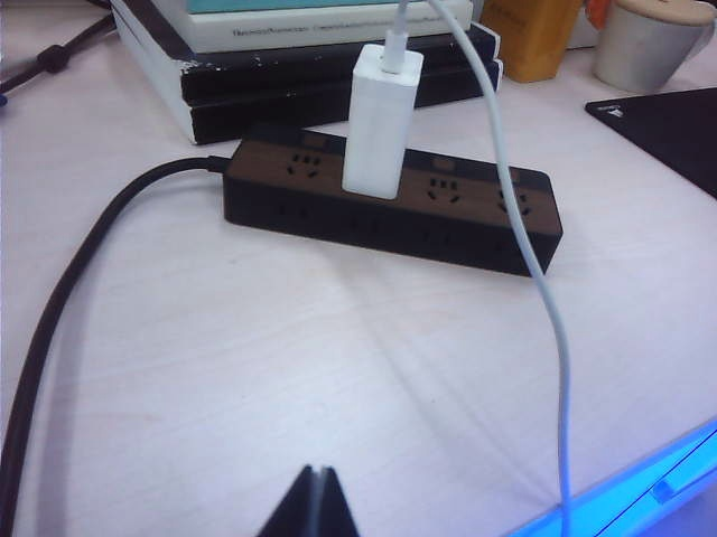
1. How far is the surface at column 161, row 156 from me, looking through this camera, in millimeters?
348 mm.
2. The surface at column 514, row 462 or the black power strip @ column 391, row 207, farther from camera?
The black power strip @ column 391, row 207.
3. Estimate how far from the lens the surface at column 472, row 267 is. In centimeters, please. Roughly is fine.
30 cm.
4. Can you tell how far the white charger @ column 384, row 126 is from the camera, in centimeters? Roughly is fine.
26 cm.
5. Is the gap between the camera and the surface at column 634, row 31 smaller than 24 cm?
No.
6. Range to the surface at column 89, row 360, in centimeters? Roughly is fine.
23 cm.
